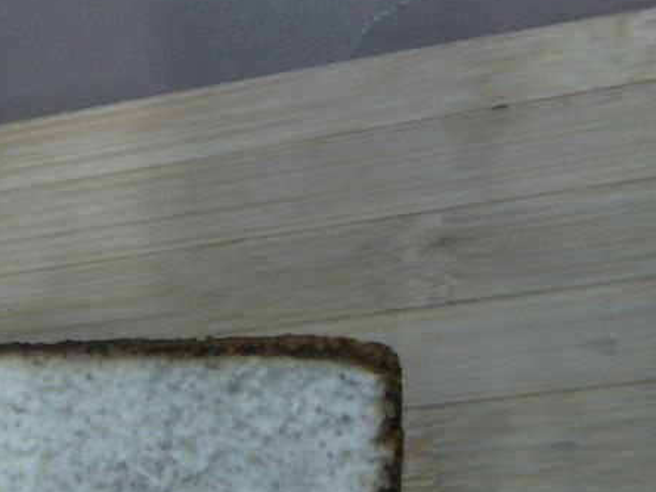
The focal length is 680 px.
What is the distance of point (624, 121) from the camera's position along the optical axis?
16.7 cm

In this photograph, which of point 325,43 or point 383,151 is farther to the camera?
point 325,43

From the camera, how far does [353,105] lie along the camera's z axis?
17.6 centimetres

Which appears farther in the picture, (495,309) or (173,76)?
(173,76)

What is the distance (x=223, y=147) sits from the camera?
0.179m

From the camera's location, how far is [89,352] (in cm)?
16.2

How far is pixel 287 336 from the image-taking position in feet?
0.538

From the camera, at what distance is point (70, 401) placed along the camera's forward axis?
160mm

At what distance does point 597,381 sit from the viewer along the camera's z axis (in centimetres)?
16.2

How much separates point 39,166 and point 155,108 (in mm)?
36

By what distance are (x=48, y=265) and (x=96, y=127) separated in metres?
0.040

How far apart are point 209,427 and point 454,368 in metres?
0.060

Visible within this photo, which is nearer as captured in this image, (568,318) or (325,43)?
(568,318)

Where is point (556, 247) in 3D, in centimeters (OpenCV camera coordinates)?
(5.4, 0.0, 16.6)

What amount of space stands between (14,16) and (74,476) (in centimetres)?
14.0

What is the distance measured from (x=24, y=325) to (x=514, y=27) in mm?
155

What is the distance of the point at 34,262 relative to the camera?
180mm

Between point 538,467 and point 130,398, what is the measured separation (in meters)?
0.096

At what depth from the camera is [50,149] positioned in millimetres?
183

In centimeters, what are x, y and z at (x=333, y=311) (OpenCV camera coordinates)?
(0.1, 1.6, 17.1)

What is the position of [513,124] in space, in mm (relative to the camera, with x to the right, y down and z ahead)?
(45, -30, 171)
